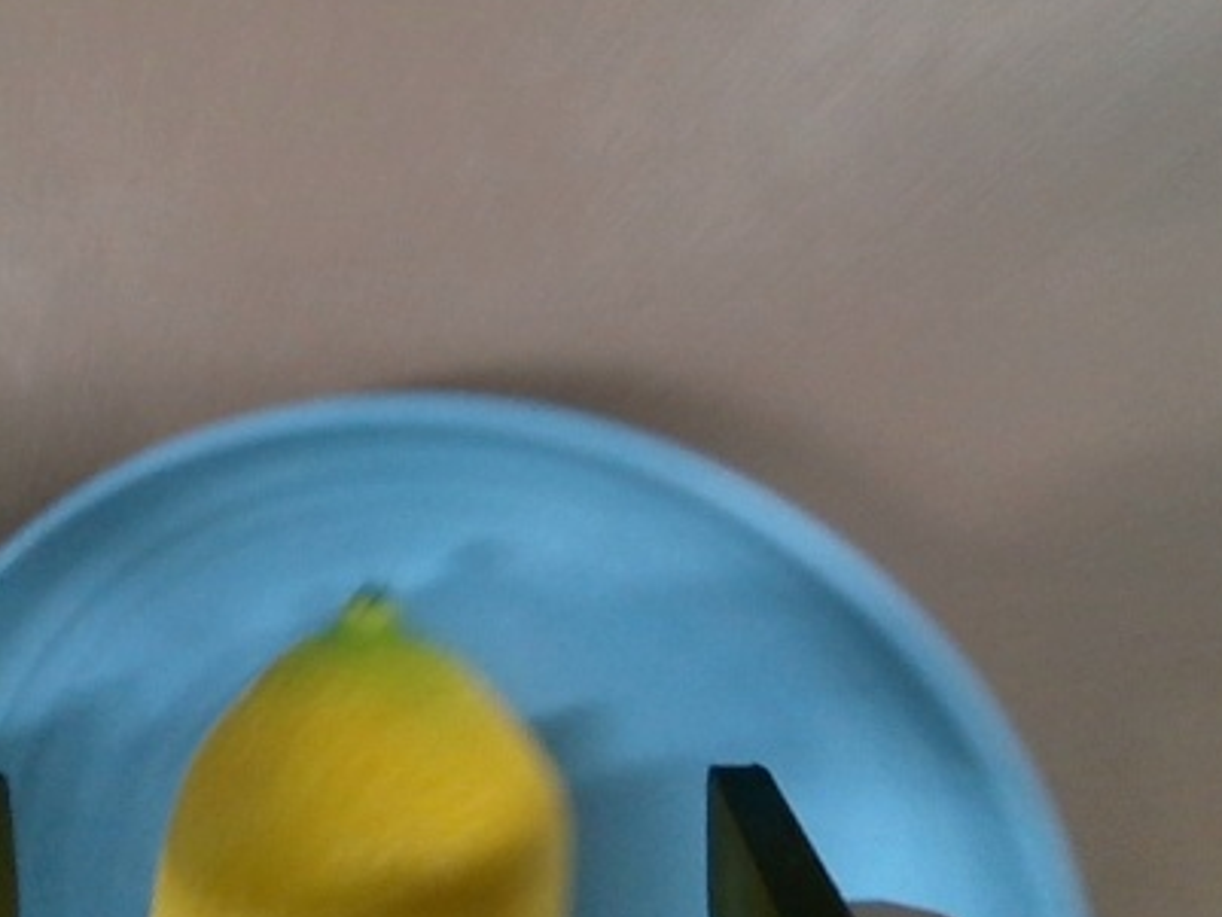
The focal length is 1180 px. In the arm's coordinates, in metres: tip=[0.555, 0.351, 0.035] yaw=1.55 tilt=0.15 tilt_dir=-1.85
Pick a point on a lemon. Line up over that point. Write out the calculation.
Lemon: at (361, 869)
Where the gripper would land: (365, 784)
Gap right in the image ≈ 0.000 m
Gap up in the image ≈ -0.008 m
Image right, in the arm's axes = (cos(yaw), sin(yaw)) = (cos(1.55), sin(1.55)) = (0.021, 1.000)
Image up, in the arm's axes = (-sin(yaw), cos(yaw)) = (-1.000, 0.021)
Move = gap right * image right + gap up * image up = 0.000 * (0.021, 1.000) + (-0.008) * (-1.000, 0.021) = (0.008, 0.000) m
Target = tip + move = (0.555, 0.351) + (0.008, 0.000) = (0.563, 0.351) m
Distance to move = sqrt(0.008^2 + 0.000^2) = 0.008 m
Lined up before moving (within 0.02 m)? 0.008 < 0.02, so yes
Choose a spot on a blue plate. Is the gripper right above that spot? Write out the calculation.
Blue plate: at (742, 595)
Where the gripper would land: (365, 784)
Gap right in the image ≈ 0.054 m
Gap up in the image ≈ 0.019 m
Image right, in the arm's axes = (cos(yaw), sin(yaw)) = (cos(1.55), sin(1.55)) = (0.021, 1.000)
Image up, in the arm's axes = (-sin(yaw), cos(yaw)) = (-1.000, 0.021)
Move = gap right * image right + gap up * image up = 0.054 * (0.021, 1.000) + 0.019 * (-1.000, 0.021) = (-0.018, 0.054) m
Target = tip + move = (0.555, 0.351) + (-0.018, 0.054) = (0.537, 0.405) m
Distance to move = sqrt((-0.018)^2 + 0.054^2) = 0.057 m
Lined up (within 0.02 m)? 0.057 >= 0.02, so no
